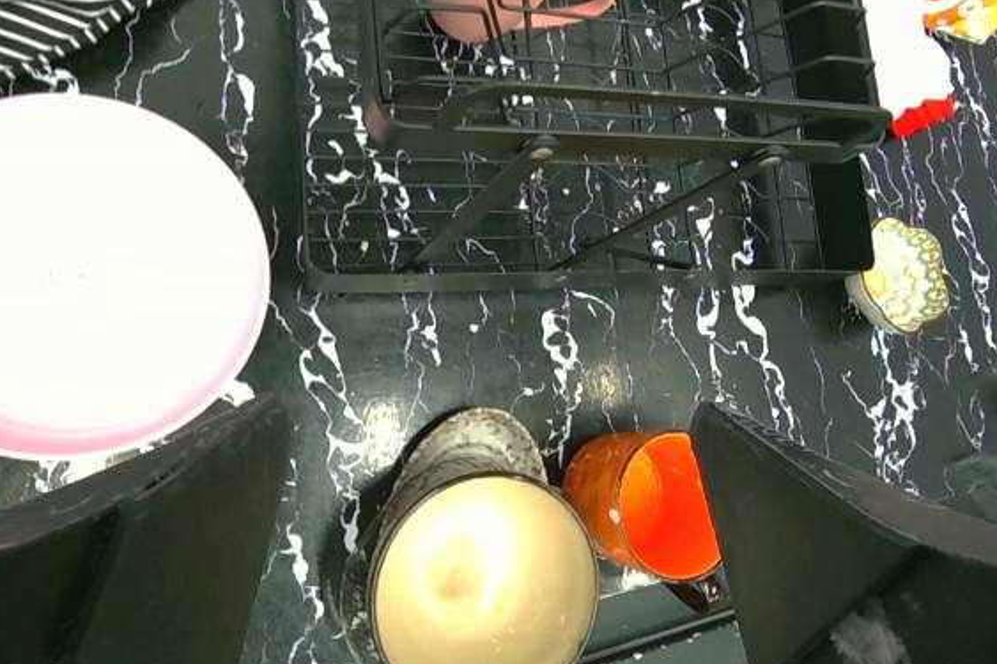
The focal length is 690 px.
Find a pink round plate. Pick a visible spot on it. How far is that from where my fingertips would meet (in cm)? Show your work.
Where the fingertips would meet: pixel (496, 415), depth ≈ 14.9 cm
Pink round plate: pixel (103, 264), depth ≈ 39.2 cm
Forward = object depth - fingertip depth = 39.2 - 14.9 = 24.3 cm
Right of the fingertips ≈ -22.8 cm
Down from the fingertips ≈ -5.4 cm
Total distance = √(forward² + right² + down²) = √(24.3² + (-22.8)² + (-5.4)²) = 33.8 cm
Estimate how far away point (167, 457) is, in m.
0.103
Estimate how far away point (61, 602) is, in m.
0.069
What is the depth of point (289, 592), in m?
0.407
